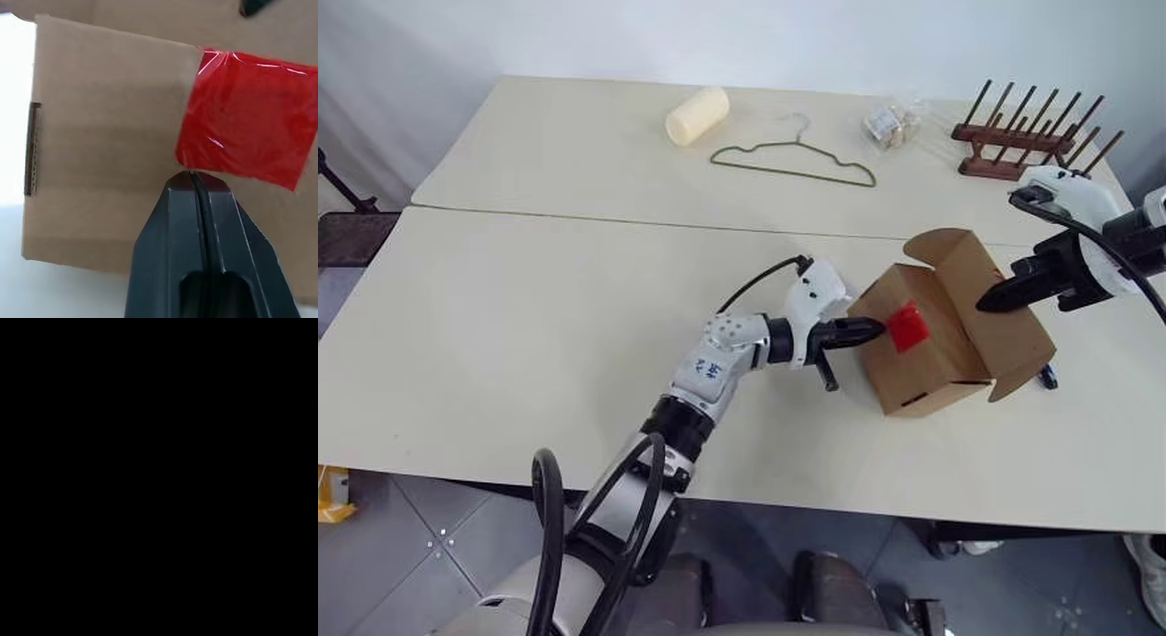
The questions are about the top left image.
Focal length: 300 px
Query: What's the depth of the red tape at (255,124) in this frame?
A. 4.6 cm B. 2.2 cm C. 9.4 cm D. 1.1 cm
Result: C.
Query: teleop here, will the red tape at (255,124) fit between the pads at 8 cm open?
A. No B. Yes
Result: B.
